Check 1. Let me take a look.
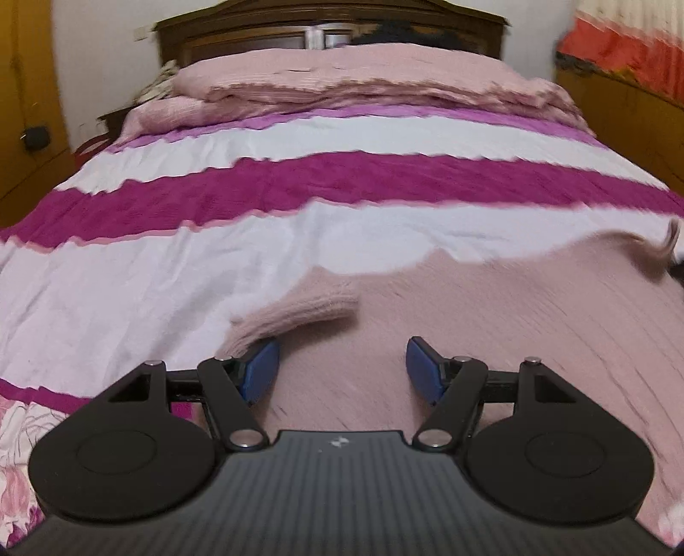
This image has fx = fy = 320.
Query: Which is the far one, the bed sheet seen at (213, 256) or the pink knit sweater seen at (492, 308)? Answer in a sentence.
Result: The bed sheet is farther.
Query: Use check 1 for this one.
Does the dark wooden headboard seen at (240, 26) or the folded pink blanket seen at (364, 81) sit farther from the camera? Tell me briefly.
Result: Looks like the dark wooden headboard.
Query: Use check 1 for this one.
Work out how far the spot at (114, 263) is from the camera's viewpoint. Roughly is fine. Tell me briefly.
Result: Approximately 26 cm.
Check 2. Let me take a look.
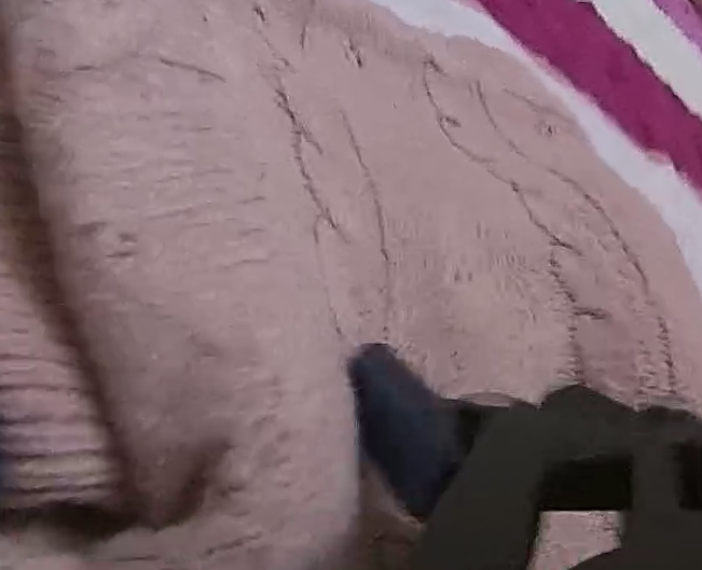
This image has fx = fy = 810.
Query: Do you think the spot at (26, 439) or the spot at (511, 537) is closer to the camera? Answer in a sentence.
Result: The spot at (511, 537) is closest.
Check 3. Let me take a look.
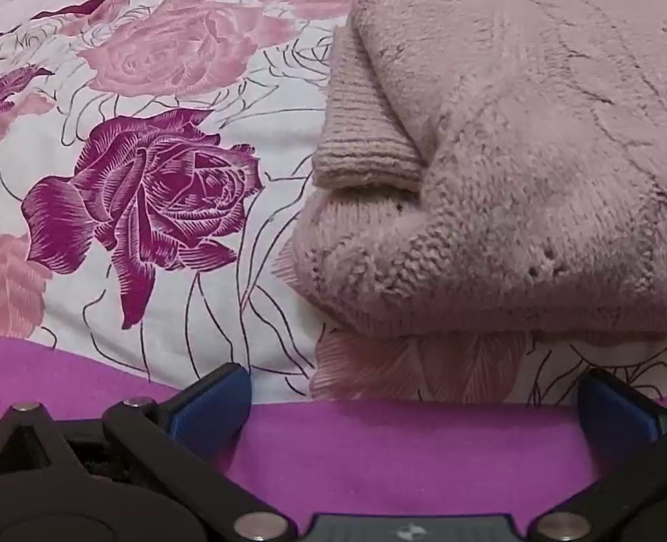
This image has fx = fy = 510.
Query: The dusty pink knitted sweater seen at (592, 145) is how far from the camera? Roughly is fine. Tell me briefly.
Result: Depth: 11 cm.
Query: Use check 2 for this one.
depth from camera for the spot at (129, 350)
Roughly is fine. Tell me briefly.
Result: Depth: 12 cm.
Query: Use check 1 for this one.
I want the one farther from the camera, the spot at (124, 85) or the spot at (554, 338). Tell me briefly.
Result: the spot at (124, 85)
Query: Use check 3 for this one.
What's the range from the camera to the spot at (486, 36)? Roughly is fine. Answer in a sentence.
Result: It's about 14 cm away.
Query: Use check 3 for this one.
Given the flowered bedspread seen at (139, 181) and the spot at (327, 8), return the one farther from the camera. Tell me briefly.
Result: Looks like the spot at (327, 8).
